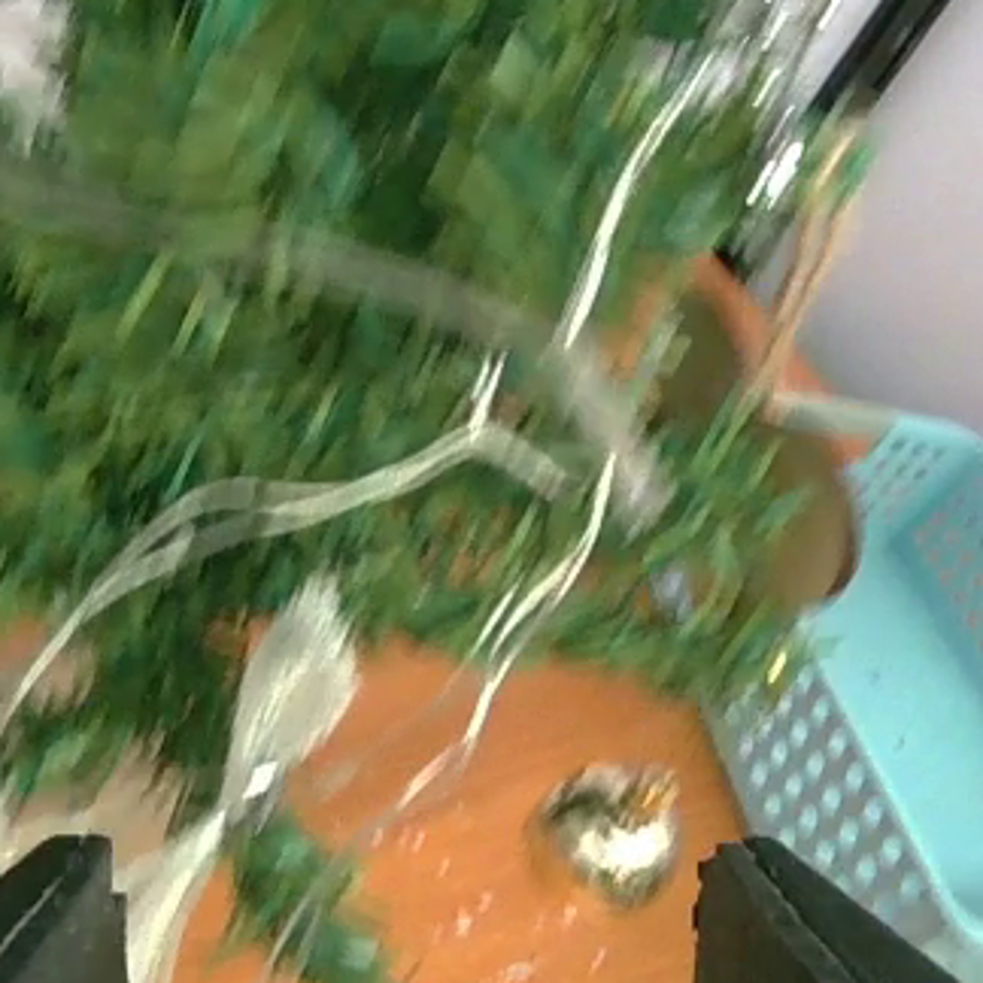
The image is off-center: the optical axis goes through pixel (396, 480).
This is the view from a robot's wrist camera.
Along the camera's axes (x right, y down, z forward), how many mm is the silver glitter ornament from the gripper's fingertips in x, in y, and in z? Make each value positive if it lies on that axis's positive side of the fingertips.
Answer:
[50, 49, 195]
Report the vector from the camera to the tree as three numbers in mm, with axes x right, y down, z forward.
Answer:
[-1, -65, 162]
